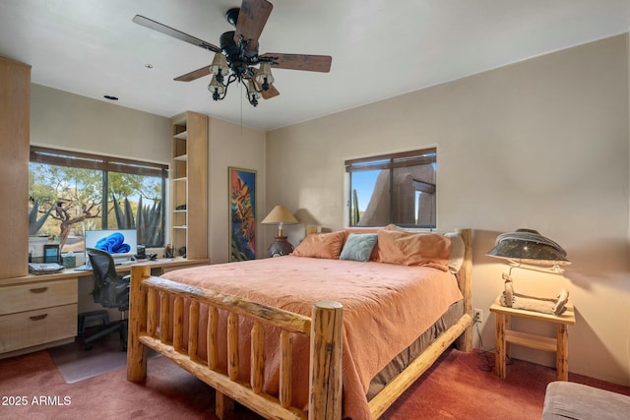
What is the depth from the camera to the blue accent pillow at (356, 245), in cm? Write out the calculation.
Edges: (342, 246), (376, 246)
Physical size across the line of sight ≈ 32.9 cm
Apparent size = 376 - 342 = 34 px
Focal length ≈ 310 px
Distance = focal length * physical size / apparent size = 310 * 32.9 / 34 = 300.0 cm
